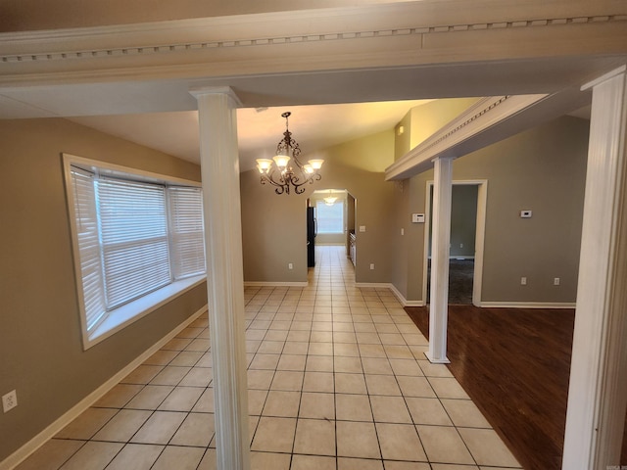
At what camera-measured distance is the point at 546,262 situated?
405 cm

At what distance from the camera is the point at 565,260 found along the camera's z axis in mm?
4016

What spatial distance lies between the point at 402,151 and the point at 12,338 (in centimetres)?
500

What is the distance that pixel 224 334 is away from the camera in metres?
1.16

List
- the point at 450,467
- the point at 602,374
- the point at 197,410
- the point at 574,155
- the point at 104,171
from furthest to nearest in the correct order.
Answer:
the point at 574,155 > the point at 104,171 > the point at 197,410 > the point at 450,467 > the point at 602,374

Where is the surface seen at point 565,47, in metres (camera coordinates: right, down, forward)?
(0.90, -0.67, 0.90)

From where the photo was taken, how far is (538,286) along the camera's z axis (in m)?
4.10

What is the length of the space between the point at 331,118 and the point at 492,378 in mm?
3477

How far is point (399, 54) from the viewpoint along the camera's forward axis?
0.94 metres

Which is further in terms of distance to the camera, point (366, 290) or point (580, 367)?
point (366, 290)

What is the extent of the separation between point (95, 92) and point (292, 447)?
2.31m

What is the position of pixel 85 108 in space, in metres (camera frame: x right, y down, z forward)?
(-1.14, -0.63, 1.25)

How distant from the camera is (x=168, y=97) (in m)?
1.15

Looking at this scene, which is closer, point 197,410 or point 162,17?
point 162,17

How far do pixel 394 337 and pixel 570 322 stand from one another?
2.67 m

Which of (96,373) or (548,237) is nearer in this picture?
(96,373)

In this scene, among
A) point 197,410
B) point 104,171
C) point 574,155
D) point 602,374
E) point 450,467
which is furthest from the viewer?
point 574,155

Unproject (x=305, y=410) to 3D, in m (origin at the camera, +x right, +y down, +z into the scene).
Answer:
(-0.07, 1.43, 2.04)

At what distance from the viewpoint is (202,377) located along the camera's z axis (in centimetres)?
246

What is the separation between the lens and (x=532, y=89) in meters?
1.12

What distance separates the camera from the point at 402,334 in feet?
10.8

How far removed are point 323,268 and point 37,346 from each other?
5814 millimetres

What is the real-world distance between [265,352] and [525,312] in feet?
13.3
